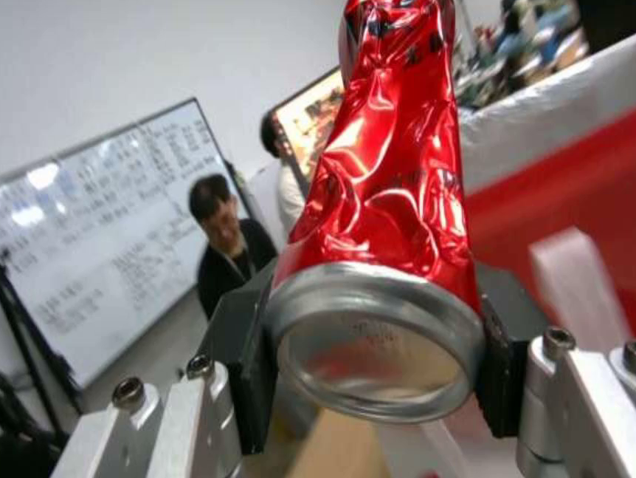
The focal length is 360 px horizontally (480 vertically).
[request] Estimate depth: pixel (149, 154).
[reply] Approximately 96.2 inches.
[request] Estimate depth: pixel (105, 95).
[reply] Approximately 92.4 inches.
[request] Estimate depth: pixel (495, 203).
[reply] Approximately 7.6 inches.
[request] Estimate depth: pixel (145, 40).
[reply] Approximately 101.7 inches.
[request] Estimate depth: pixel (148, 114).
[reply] Approximately 98.7 inches.
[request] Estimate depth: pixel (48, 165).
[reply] Approximately 79.8 inches.
